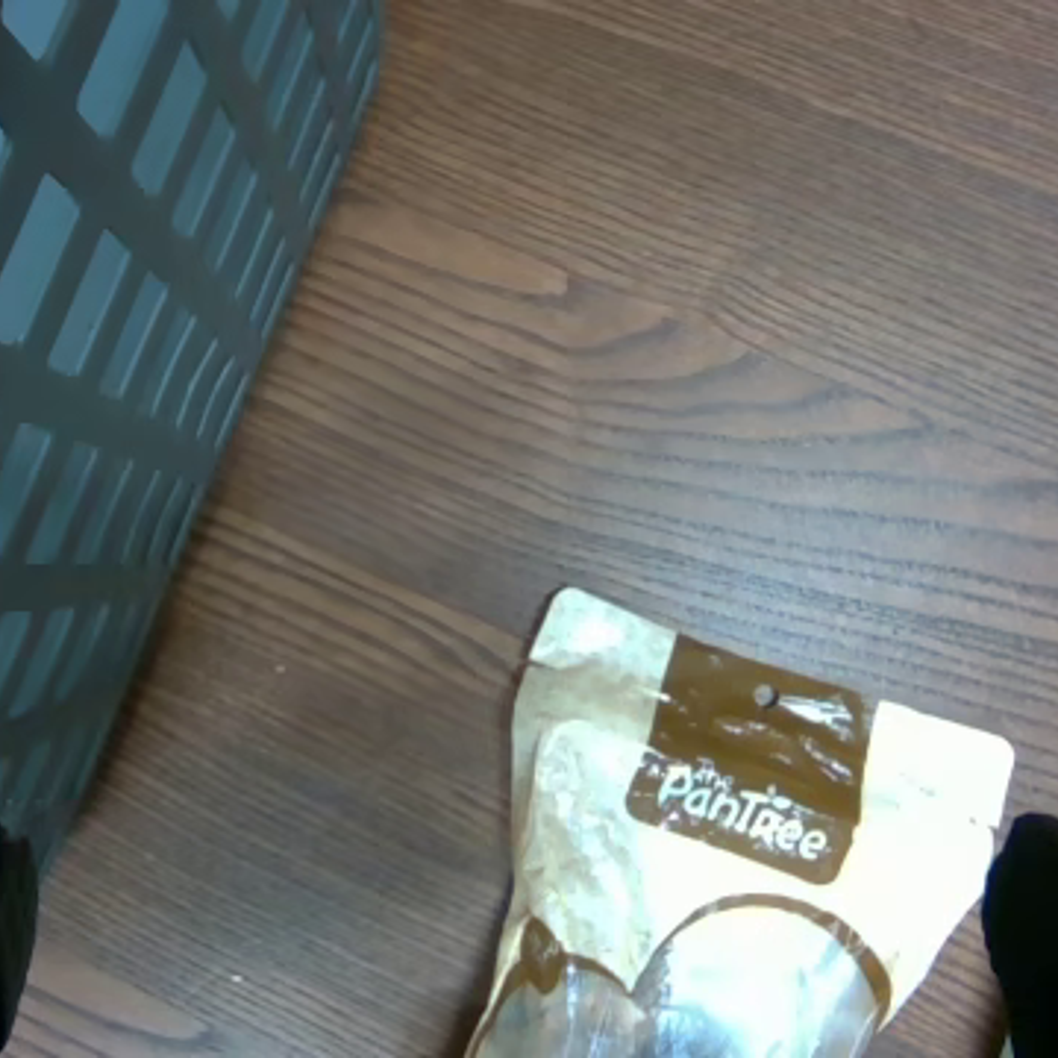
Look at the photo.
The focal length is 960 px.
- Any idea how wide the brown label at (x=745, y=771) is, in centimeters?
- 6.8 cm.
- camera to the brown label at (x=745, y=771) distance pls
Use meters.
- 0.302 m.
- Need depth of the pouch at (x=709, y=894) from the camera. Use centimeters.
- 30.1 cm.
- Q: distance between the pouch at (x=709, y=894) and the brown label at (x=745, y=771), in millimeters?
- 41 mm.
